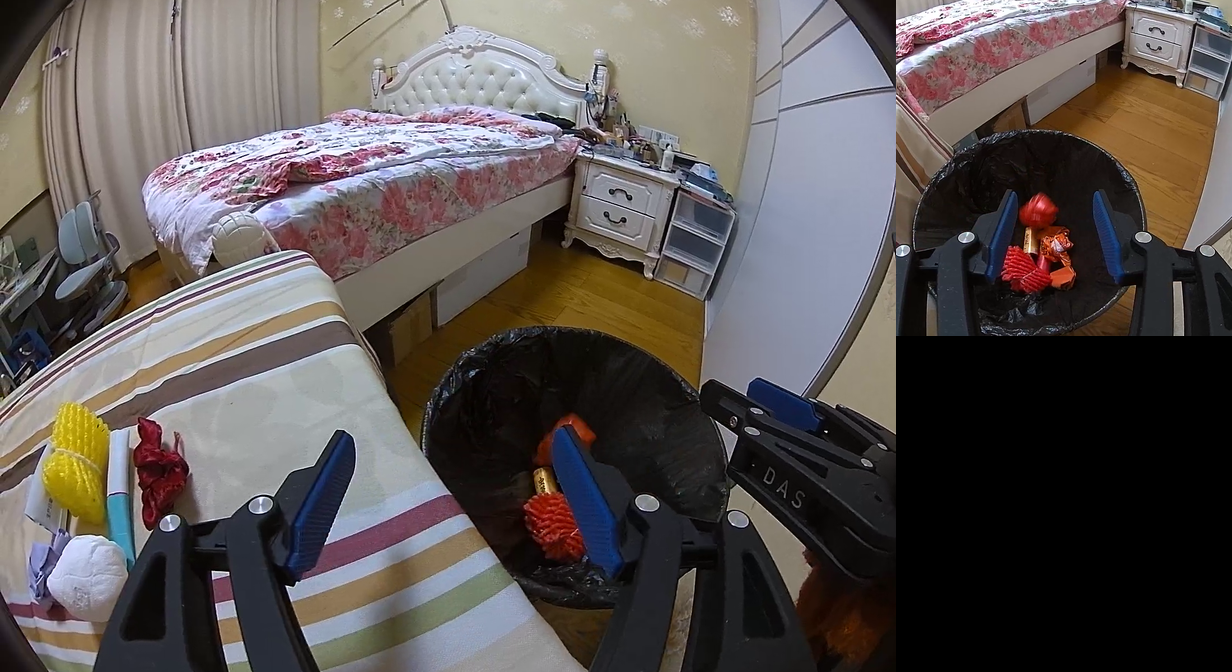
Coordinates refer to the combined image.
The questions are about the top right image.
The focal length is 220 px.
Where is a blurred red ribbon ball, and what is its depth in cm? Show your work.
Location: (1037, 213)
Edges: (1027, 201), (1049, 226)
Span in pixels = sqrt((1049 - 1027)^2 + (226 - 201)^2) = 33 px
Physical span: about 5.0 cm
Distance = focal length * physical span / span in pixels = 220 * 5.0 / 33 = 33.3 cm
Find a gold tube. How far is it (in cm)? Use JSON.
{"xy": [1032, 240], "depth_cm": 29.4}
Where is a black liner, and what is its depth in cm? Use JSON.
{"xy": [970, 168], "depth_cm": 29.6}
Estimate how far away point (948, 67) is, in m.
0.63
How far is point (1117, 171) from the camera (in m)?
0.26
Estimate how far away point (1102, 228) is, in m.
0.09
